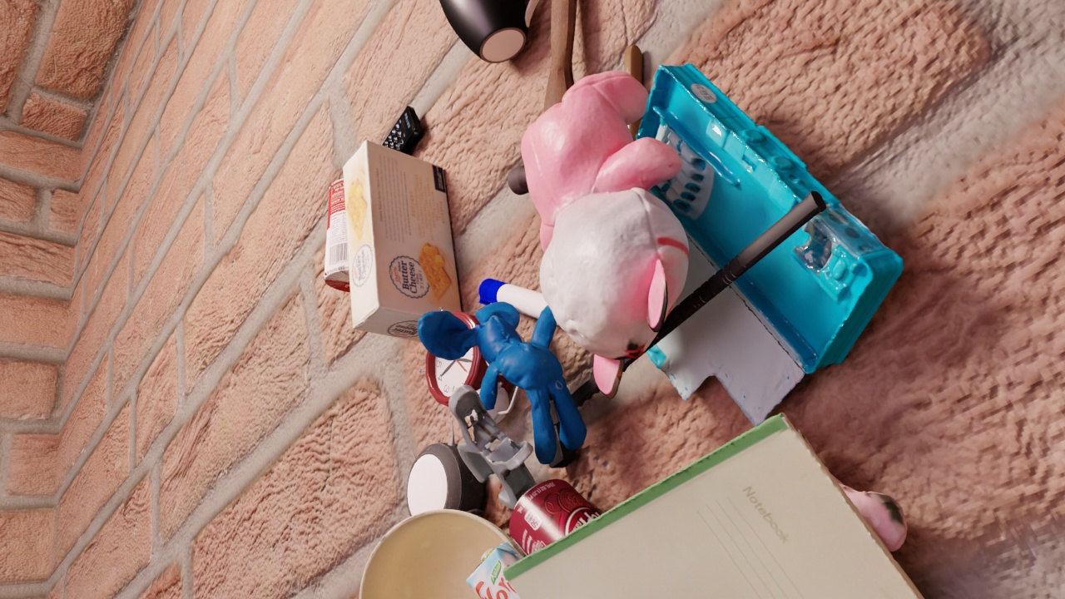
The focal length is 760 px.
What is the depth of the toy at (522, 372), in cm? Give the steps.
Endpoints: (439, 310), (576, 450)
Real span ≈ 15.9 cm
Span in the image = √((576 − 439)² + (450 − 310)²) = 196 px
Depth = focal length × real span ÷ span in the image = 760 × 15.9 ÷ 196 = 61.7 cm
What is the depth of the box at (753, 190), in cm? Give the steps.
Endpoints: (655, 73), (884, 300)
Real span ≈ 22.8 cm
Span in the image = √((884 − 655)² + (300 − 73)²) = 322 px
Depth = focal length × real span ÷ span in the image = 760 × 22.8 ÷ 322 = 53.8 cm
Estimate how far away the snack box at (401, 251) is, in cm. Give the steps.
Endpoints: (389, 148), (408, 337)
Real span ≈ 20.5 cm
Span in the image = √((408 − 389)² + (337 − 148)²) = 190 px
Depth = focal length × real span ÷ span in the image = 760 × 20.5 ÷ 190 = 82.0 cm
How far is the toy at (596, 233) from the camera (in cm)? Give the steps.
Endpoints: (571, 86), (612, 396)
Real span ≈ 21.7 cm
Span in the image = √((612 − 571)² + (396 − 86)²) = 313 px
Depth = focal length × real span ÷ span in the image = 760 × 21.7 ÷ 313 = 52.7 cm
